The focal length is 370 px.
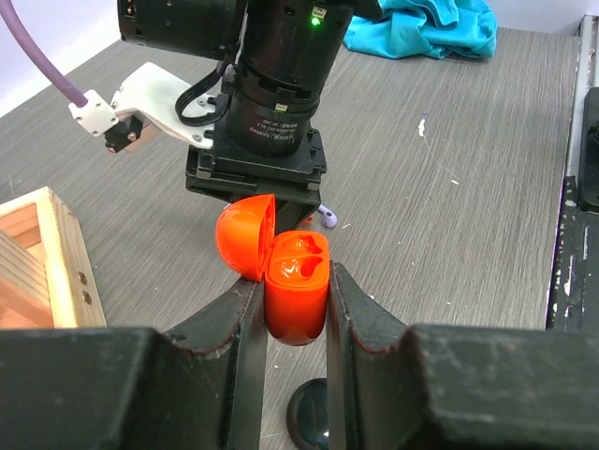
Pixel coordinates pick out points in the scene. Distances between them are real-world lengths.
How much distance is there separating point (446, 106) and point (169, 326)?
39.8 cm

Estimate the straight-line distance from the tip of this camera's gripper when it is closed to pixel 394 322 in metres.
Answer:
0.07

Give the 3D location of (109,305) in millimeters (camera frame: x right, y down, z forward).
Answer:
(-166, 69, 319)

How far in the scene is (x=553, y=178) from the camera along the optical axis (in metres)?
0.36

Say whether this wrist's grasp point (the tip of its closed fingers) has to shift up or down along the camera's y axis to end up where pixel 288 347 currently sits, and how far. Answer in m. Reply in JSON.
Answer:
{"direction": "down", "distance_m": 0.076}

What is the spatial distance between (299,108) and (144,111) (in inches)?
3.83

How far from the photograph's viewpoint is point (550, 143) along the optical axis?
1.293 ft

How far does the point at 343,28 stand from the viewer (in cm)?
19.4

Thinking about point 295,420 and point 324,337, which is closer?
point 295,420

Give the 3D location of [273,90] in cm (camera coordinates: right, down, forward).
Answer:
(-1.5, -7.8, 21.0)

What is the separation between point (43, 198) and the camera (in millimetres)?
333

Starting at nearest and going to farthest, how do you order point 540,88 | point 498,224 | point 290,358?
point 290,358 < point 498,224 < point 540,88

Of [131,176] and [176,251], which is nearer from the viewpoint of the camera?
[176,251]

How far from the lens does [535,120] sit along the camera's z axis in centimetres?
42.0

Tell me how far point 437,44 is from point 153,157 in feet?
1.35

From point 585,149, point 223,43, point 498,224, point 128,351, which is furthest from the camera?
point 585,149

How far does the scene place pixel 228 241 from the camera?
11.2cm

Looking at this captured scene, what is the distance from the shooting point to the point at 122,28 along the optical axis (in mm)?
172

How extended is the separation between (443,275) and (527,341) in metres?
0.29

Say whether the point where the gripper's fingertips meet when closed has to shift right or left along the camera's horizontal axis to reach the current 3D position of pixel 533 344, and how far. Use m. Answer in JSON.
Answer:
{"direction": "right", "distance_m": 0.024}

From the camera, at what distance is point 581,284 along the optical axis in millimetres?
293

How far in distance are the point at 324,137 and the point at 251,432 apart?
37.6cm

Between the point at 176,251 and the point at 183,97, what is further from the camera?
the point at 176,251

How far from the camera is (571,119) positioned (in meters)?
0.42

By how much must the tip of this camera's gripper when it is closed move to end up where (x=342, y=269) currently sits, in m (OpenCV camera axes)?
(0.017, -0.002, -0.018)

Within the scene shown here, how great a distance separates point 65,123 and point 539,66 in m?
0.65

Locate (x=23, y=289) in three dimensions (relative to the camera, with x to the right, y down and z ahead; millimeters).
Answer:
(-183, 42, 241)
